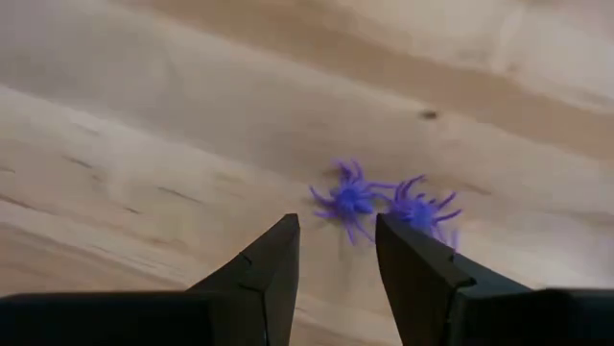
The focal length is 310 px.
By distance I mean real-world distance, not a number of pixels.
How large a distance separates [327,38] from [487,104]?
0.070 meters

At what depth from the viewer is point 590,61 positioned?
0.396 feet

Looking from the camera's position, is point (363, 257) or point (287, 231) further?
point (363, 257)

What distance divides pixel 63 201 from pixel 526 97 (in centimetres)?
20.0

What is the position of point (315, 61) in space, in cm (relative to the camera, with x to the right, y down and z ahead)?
(0.1, -4.4, 12.4)

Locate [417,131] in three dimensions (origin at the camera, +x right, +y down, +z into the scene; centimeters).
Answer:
(4.3, -1.7, 12.7)

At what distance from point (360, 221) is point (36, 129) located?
0.143 m

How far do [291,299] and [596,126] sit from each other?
0.138 metres

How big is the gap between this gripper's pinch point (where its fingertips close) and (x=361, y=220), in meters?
0.026

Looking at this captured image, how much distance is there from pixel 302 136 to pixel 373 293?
0.248 ft

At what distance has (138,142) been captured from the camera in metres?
0.130

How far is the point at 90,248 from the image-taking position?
137 millimetres

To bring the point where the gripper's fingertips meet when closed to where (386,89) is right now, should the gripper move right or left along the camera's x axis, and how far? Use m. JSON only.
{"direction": "right", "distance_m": 0.019}

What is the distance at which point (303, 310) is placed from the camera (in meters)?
0.140

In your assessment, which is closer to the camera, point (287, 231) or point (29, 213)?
point (287, 231)

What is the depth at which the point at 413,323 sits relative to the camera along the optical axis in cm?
7.6

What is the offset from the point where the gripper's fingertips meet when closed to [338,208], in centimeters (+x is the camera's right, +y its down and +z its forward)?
(0.0, -0.3, 2.3)

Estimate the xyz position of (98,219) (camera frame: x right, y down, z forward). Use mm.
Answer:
(-95, 21, 135)

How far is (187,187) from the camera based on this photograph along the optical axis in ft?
0.435

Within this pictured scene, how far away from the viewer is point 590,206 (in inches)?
5.09

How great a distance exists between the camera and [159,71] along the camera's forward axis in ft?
0.413

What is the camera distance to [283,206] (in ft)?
0.436

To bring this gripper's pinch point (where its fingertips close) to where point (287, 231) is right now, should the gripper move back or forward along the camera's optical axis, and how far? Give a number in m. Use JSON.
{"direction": "back", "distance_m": 0.022}

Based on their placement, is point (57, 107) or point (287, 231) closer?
point (287, 231)

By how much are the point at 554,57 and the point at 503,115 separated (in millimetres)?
29
